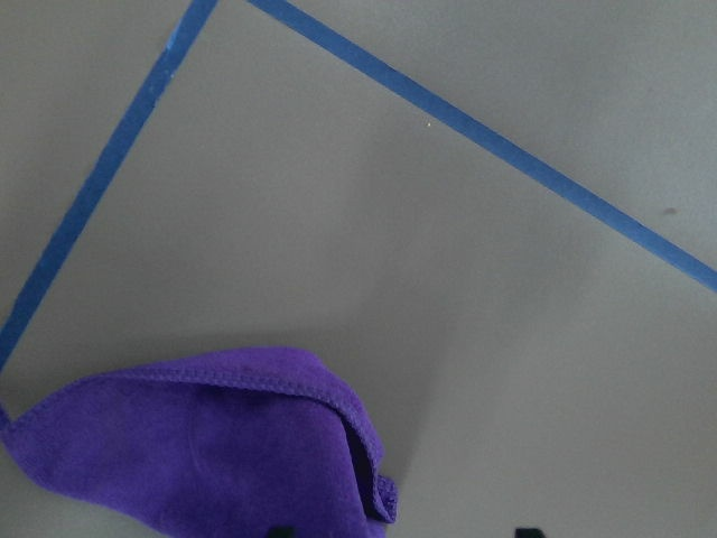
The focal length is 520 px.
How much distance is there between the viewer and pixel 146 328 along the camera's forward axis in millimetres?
243

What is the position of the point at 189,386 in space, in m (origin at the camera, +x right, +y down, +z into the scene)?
(-0.078, 0.054, 0.237)

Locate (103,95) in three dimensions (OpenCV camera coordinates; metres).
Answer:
(-0.118, -0.079, 0.237)

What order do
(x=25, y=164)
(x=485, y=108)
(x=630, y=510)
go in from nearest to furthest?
(x=25, y=164) < (x=485, y=108) < (x=630, y=510)

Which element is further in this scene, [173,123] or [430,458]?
[430,458]

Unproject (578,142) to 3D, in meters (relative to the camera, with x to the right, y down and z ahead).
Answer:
(0.115, -0.065, 0.272)

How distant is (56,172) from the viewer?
0.773 feet

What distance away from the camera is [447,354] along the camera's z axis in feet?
0.871

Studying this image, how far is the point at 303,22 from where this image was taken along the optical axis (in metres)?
0.249

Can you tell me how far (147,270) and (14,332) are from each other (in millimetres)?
64

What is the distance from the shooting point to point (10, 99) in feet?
0.760

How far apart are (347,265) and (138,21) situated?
14.9cm

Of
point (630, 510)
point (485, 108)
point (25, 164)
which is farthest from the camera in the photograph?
point (630, 510)

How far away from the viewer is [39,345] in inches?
9.32

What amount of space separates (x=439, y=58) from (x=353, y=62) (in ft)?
0.144

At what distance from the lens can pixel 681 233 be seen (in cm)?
28.3

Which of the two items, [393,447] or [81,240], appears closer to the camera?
[81,240]

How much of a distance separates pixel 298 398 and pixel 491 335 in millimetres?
108

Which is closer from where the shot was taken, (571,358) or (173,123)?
(173,123)

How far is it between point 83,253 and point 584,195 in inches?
9.85

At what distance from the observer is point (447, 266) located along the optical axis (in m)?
0.264

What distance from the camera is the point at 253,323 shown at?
9.87 inches

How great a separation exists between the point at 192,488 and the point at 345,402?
0.262ft
